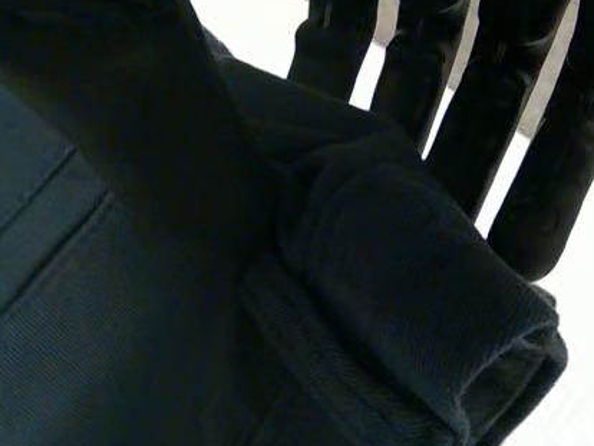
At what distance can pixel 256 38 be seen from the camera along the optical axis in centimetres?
64.2

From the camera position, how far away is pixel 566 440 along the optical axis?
1.225 feet

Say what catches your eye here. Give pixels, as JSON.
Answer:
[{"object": "shorts", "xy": [114, 415]}]

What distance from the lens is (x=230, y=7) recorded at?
2.203ft

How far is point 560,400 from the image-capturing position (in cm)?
39.4

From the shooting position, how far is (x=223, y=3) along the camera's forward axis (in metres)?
0.68
